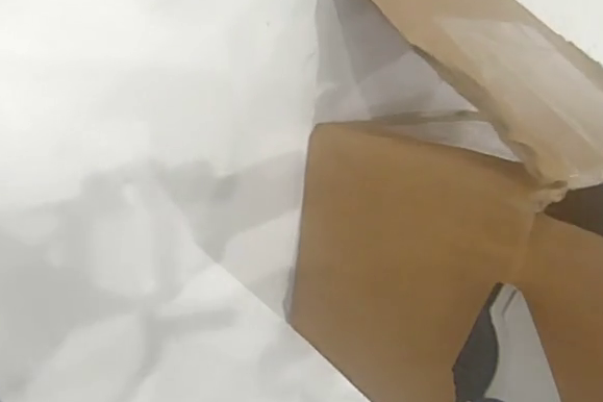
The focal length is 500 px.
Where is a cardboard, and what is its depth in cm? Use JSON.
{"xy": [412, 228], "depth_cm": 14.0}
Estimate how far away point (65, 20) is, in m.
0.120
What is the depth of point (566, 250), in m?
0.110
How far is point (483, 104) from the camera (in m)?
0.122
